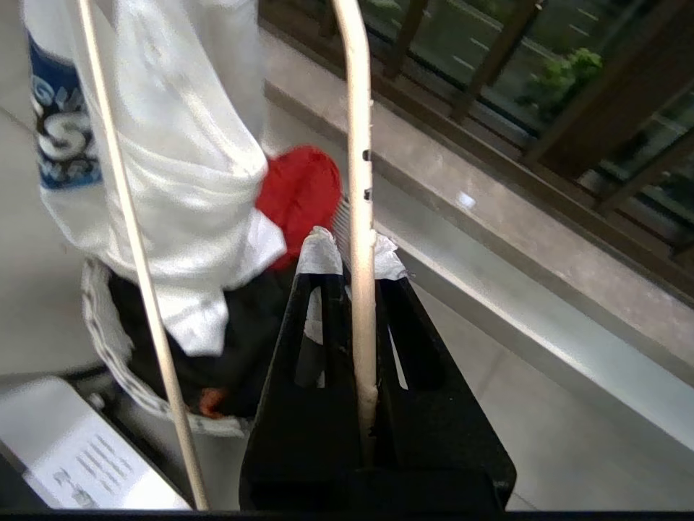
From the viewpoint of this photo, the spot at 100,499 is 50 cm away.
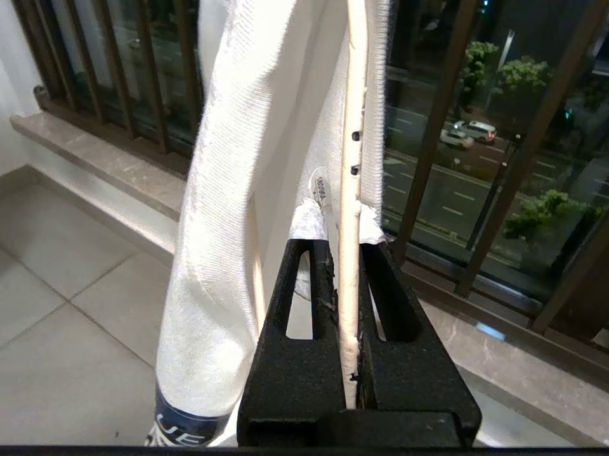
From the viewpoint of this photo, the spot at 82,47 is 100 cm away.
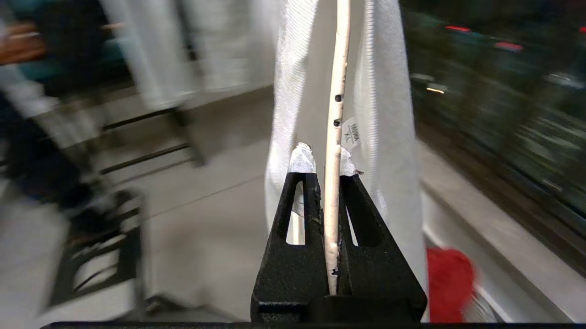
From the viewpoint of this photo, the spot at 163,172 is 136 cm away.
